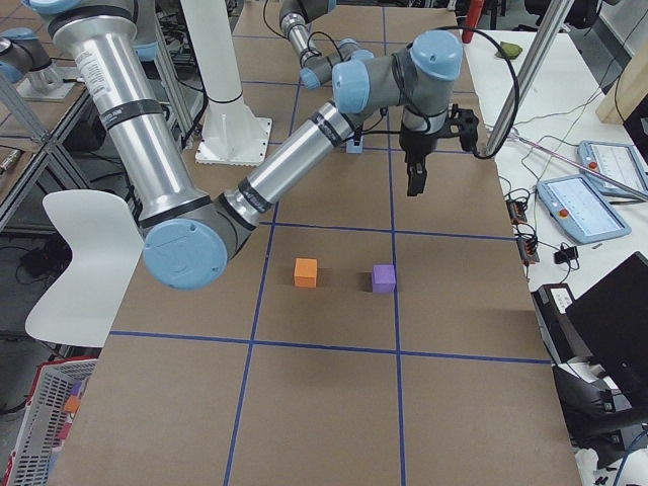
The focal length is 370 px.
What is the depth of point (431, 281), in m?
1.125
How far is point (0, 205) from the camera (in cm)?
134.5
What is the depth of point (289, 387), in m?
0.951
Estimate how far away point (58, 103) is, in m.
1.643
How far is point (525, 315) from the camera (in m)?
1.062
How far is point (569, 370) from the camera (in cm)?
104.6
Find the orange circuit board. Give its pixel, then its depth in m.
(528, 246), 1.276 m
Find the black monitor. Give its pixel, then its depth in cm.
(612, 318), 86.5 cm
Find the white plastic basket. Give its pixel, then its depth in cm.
(57, 388), 166.0 cm
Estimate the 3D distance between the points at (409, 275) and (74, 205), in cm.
128.1
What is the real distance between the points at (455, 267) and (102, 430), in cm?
103.8
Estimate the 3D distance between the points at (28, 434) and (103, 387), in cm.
89.2
